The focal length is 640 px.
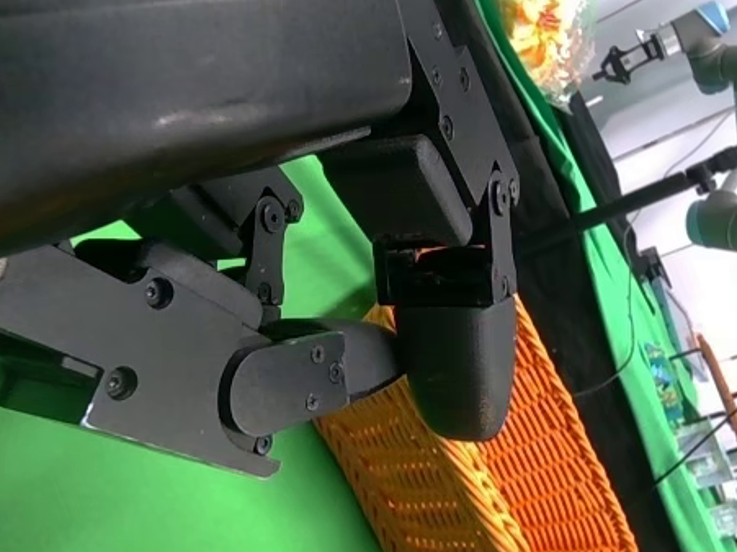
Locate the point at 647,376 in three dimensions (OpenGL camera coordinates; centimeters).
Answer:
(44.1, -15.9, -97.7)

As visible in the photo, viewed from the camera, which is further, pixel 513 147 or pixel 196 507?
pixel 513 147

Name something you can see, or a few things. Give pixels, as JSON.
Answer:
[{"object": "basket", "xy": [520, 515]}]

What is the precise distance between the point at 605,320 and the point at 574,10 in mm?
442

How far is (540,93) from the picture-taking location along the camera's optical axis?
903 millimetres

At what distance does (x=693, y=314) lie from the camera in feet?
6.674

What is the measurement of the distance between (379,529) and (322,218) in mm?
201

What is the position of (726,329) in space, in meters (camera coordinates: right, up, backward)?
(1.181, -0.175, -2.017)

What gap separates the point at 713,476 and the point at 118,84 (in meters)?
1.119

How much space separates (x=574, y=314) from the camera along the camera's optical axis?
3.010 feet

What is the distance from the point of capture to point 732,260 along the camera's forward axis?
194.9 cm

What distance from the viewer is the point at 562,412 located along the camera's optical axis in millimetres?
455

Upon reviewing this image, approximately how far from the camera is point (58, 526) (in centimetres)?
21.2

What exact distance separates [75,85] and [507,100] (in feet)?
2.761

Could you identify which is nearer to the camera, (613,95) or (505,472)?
(505,472)

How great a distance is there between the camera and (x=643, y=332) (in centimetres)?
105.3

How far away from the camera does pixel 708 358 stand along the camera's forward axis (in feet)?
4.199

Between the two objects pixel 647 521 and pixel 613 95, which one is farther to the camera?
pixel 613 95
